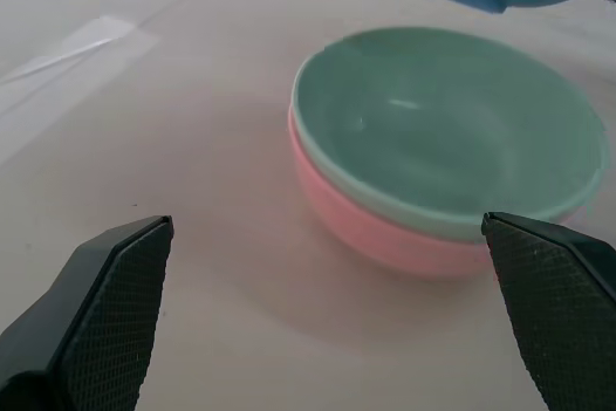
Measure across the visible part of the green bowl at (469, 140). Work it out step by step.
Real size ≈ 13.1 cm
Opposite edges: (295, 87), (600, 180)
Size in the image = √((600 - 295)² + (180 - 87)²) = 319 px
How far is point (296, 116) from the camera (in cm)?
19.1
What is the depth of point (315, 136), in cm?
22.1
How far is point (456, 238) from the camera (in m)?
0.163
